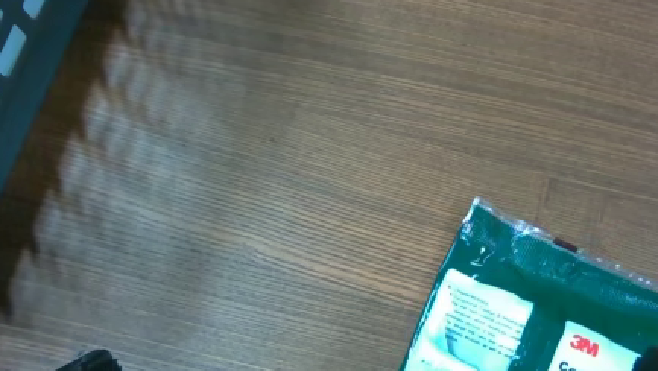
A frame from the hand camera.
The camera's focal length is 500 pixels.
| farther from viewpoint the spot at (468, 350) vs the spot at (78, 169) | The spot at (78, 169). |
| farther from viewpoint the spot at (632, 292) vs the spot at (82, 17) | The spot at (82, 17). |
| estimated depth of the spot at (506, 163) | 12 inches. |
| distance camera to the spot at (213, 221) | 12 inches. |
| the spot at (368, 131) depth (from camera) | 12 inches. |
| est. distance the spot at (506, 163) to the spot at (468, 350) | 5 inches. |
